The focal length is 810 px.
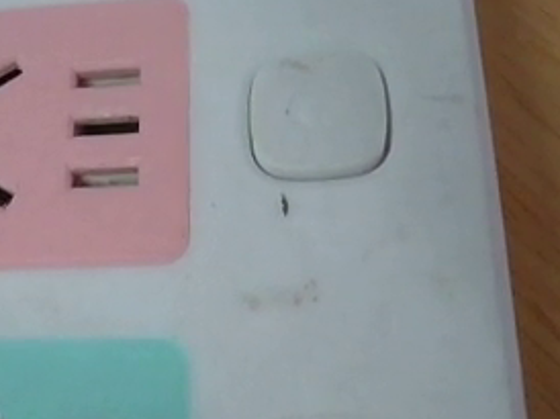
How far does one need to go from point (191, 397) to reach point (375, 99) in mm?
38

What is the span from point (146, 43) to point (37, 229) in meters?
0.026

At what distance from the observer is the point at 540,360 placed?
0.365 ft

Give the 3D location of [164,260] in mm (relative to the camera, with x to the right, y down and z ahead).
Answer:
(-12, 5, 85)

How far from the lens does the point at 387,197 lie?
8.8 centimetres

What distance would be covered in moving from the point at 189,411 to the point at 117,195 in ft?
0.082

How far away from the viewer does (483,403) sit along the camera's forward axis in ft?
0.265

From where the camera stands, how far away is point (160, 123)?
91mm

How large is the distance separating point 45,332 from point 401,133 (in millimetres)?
44

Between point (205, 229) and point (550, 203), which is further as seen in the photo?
point (550, 203)

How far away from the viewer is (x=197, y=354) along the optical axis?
0.268ft

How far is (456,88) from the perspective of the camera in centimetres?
9.3

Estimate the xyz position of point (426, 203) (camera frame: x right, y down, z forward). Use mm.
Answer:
(15, 0, 88)

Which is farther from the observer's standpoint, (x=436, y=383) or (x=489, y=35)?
(x=489, y=35)

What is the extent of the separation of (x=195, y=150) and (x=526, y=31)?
6.3cm

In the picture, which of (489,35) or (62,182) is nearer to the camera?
(62,182)

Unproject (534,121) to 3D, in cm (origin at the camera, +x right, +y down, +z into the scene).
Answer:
(3.5, -1.2, 12.4)

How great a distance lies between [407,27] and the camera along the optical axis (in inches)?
3.77

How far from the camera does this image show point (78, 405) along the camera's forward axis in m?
0.079

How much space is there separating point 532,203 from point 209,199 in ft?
0.172

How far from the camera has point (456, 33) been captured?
3.76 inches
